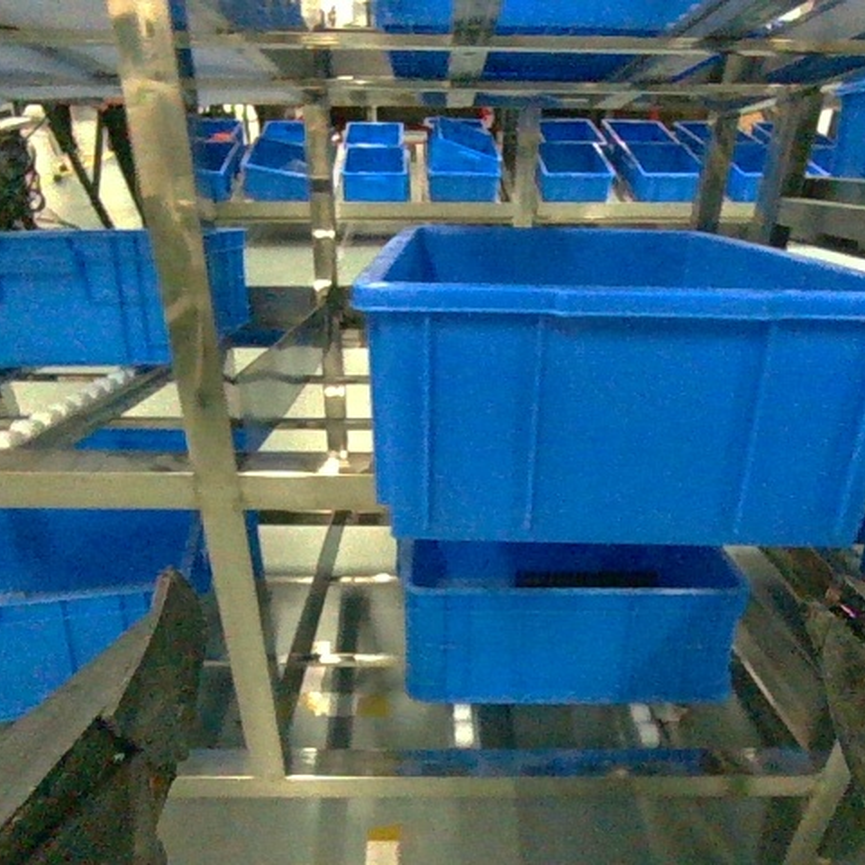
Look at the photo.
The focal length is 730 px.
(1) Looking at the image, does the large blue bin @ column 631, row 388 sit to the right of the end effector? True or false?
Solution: true
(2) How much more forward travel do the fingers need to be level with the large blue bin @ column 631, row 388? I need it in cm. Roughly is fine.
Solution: Around 32cm forward.
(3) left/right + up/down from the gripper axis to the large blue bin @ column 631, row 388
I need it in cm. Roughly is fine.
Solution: Shift 10cm right and 12cm down.
